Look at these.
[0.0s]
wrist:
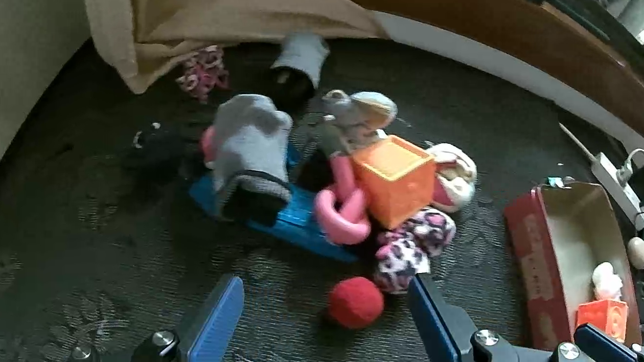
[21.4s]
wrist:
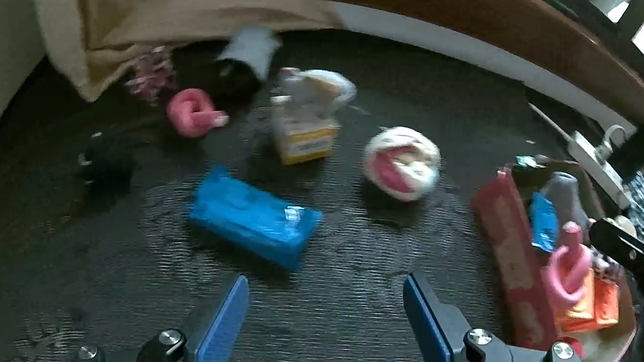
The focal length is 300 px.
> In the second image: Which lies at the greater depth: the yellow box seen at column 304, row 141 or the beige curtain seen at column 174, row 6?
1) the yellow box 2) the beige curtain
2
